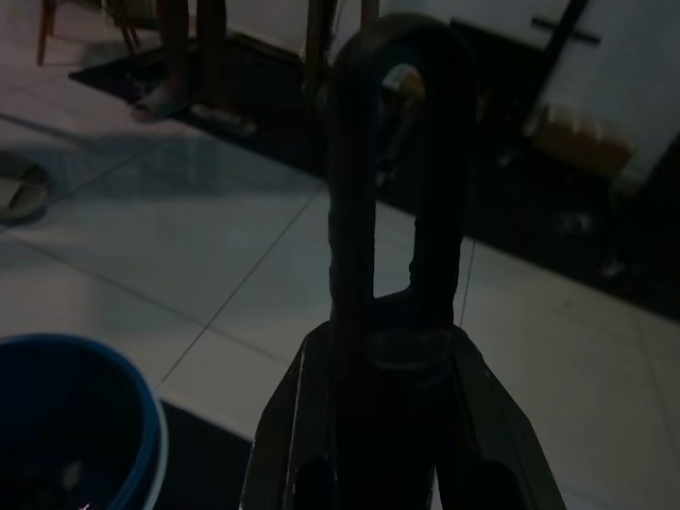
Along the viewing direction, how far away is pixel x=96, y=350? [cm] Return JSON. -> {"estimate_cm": 50.2}
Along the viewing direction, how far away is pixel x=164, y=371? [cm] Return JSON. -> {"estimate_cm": 80.8}
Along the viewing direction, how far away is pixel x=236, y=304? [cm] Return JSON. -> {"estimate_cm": 95.3}
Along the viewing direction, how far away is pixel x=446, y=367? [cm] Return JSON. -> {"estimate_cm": 7.5}
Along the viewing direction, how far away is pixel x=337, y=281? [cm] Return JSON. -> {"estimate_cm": 7.3}
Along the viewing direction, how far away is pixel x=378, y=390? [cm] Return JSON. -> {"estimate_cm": 7.3}
